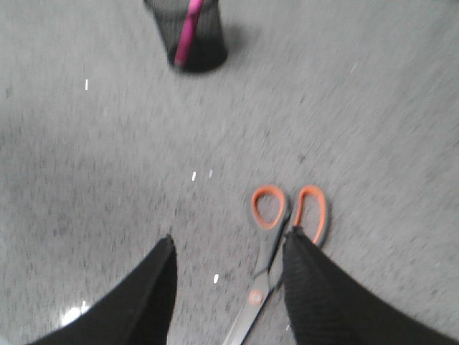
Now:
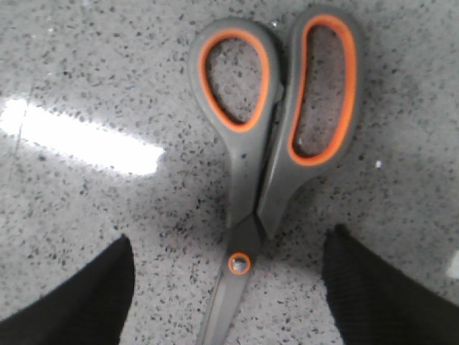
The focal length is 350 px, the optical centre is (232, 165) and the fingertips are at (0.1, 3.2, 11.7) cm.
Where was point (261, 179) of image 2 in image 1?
[273, 254]
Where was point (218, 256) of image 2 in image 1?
[245, 296]
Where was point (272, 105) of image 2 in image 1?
[283, 218]
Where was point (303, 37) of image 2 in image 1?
[300, 193]
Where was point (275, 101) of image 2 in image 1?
[285, 218]
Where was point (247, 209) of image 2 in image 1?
[263, 266]
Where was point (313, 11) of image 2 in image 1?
[305, 186]
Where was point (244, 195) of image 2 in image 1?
[263, 259]
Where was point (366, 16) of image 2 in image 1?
[332, 193]
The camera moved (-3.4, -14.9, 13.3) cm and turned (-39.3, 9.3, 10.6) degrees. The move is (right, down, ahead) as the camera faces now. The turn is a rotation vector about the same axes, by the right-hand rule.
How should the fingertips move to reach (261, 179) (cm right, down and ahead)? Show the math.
Same point in image 1: (273, 254)
Lens distortion: small
Corrected for the turn = (273, 254) rotated by (39.3, -9.3, -10.6) degrees = (207, -2)
Parallax in y = -2 − 179 = -181 px
Pixels from centre = -2 − 165 = -167 px
Depth = (focal length × move down − pixels from centre × move ahead) ÷ parallax = (350 × (-14.9) − (-167) × 13.3) ÷ (-181) = (-5215 − (-2221.1)) ÷ (-181) = -2993.9 ÷ (-181) = 16.5 cm
Right of the camera = (x − centre x) × depth ÷ focal length = (261 − 232) × 16.5 ÷ 350 = 1.4 cm
Down from the camera = (y − centre y) × depth ÷ focal length = (179 − 165) × 16.5 ÷ 350 = 0.7 cm
Offset = (right, down, depth) − fingertips = (1.4, 0.7, 16.5) − (0.1, 3.2, 11.7) = (1.3, -2.5, 4.8) cm
Between the fingers? no
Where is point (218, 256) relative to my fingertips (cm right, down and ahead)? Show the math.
Same point in image 1: (245, 296)
Lens distortion: small
Corrected for the turn = (245, 296) rotated by (39.3, -9.3, -10.6) degrees = (187, 48)
Parallax in y = 48 − 256 = -208 px
Pixels from centre = 48 − 165 = -117 px
Depth = (focal length × move down − pixels from centre × move ahead) ÷ parallax = (350 × (-14.9) − (-117) × 13.3) ÷ (-208) = (-5215 − (-1556.1)) ÷ (-208) = -3658.9 ÷ (-208) = 17.6 cm
Right of the camera = (x − centre x) × depth ÷ focal length = (218 − 232) × 17.6 ÷ 350 = -0.7 cm
Down from the camera = (y − centre y) × depth ÷ focal length = (256 − 165) × 17.6 ÷ 350 = 4.6 cm
Offset = (right, down, depth) − fingertips = (-0.7, 4.6, 17.6) − (0.1, 3.2, 11.7) = (-0.8, 1.4, 5.9) cm
Between the fingers? no
